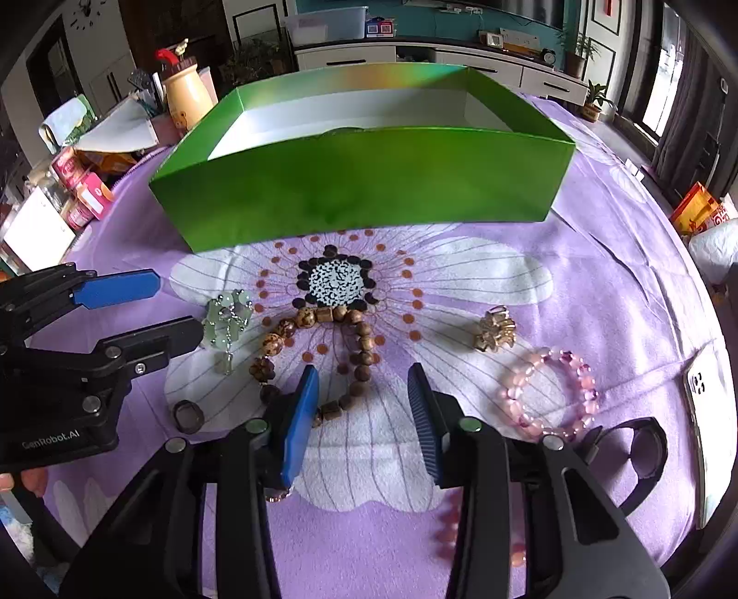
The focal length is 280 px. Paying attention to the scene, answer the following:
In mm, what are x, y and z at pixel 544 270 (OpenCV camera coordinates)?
(120, -20, 162)

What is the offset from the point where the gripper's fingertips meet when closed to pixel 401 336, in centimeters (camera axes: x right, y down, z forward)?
(1.8, -1.8, 1.7)

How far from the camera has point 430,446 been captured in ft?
0.255

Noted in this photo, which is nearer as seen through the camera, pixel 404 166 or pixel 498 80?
pixel 404 166

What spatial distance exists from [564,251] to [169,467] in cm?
24.5

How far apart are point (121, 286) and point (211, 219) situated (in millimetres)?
76

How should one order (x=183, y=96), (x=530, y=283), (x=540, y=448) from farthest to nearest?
(x=183, y=96), (x=530, y=283), (x=540, y=448)

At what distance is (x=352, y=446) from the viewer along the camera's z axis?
4.68 inches

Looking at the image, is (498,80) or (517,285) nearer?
(517,285)

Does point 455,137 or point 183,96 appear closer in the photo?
point 455,137

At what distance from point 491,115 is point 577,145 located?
0.176 metres

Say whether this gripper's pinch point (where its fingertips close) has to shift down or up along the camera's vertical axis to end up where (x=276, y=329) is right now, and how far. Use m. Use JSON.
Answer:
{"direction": "up", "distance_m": 0.020}

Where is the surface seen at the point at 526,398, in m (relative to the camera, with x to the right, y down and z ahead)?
(0.083, 0.050, 0.121)

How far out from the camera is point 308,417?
0.101 m

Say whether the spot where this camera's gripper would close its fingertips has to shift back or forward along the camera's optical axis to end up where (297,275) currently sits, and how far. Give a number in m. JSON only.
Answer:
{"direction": "forward", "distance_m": 0.043}

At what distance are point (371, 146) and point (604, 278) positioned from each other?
7.36 inches

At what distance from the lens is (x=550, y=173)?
14.4 cm

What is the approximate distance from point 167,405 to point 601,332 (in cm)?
27.2

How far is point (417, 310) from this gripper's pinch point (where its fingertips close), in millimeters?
48

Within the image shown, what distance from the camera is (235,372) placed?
0.141 metres

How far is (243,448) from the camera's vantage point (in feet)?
0.218

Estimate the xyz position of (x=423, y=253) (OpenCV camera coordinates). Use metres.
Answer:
(0.037, -0.029, 0.173)

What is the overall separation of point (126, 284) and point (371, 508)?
0.592 feet

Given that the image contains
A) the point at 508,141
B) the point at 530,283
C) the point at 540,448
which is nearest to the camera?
the point at 540,448

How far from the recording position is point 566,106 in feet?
4.414

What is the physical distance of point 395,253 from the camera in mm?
176

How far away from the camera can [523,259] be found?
0.168 metres
